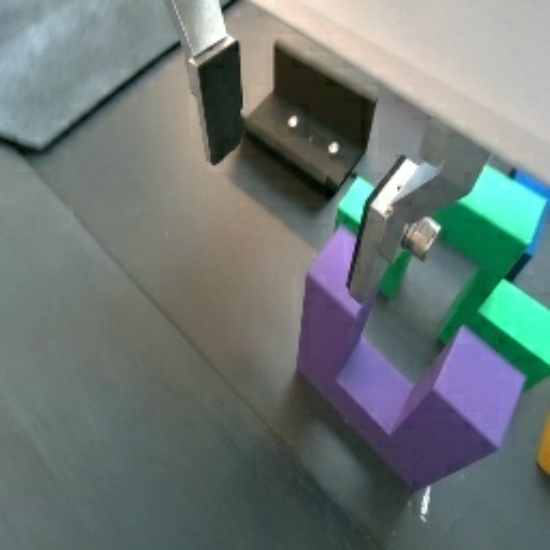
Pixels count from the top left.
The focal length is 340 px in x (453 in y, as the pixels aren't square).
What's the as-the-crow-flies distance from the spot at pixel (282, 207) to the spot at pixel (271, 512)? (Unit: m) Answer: About 0.202m.
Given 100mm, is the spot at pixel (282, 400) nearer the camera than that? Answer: no
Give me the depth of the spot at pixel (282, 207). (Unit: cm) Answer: Around 32.1cm.
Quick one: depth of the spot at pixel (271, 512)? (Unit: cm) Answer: The depth is 18.1cm.
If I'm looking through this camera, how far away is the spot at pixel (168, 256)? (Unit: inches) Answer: It's about 11.9in away.
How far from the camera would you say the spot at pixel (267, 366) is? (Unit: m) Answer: Looks like 0.257m.
